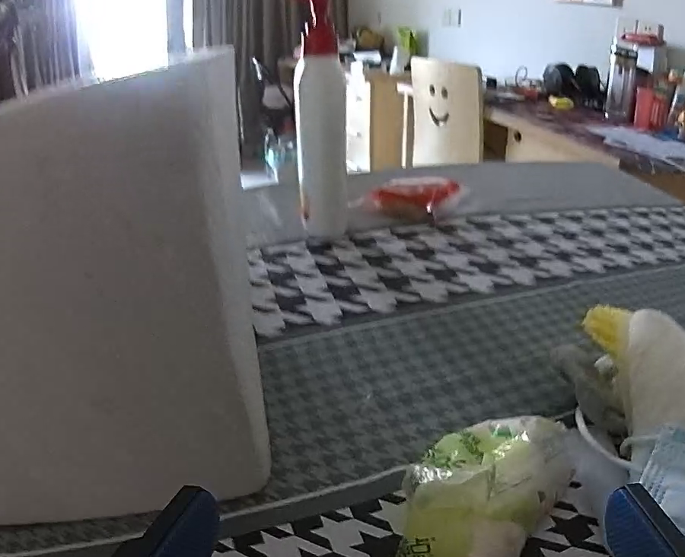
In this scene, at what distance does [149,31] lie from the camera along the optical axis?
309.5cm

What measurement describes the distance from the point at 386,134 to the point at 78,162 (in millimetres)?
1827

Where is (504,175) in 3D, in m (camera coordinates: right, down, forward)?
(0.193, -0.131, 0.543)

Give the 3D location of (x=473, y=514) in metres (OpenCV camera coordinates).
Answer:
(0.042, 0.077, 0.136)

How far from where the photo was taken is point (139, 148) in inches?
4.26

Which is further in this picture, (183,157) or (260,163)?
(260,163)

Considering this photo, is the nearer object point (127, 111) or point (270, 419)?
point (127, 111)

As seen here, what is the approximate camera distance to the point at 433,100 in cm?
123.0

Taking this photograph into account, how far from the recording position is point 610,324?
0.21 meters

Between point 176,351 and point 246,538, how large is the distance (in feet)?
0.27

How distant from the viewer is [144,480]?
0.16 metres

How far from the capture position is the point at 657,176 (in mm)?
673

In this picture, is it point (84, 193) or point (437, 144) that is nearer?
point (84, 193)

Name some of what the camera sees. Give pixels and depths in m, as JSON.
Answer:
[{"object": "white folded cloth", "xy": [680, 377], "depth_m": 0.164}, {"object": "white foam box", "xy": [42, 285], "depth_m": 0.118}, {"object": "green-and-white tissue pack", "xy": [483, 492], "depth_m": 0.140}, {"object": "red packet", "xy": [415, 196], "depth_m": 0.414}, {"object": "red pump", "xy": [320, 125], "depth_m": 0.346}]

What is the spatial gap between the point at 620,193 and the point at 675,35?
3.141ft

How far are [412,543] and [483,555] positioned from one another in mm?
24

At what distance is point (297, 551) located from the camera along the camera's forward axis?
0.515ft

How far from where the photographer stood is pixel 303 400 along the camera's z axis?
0.753ft
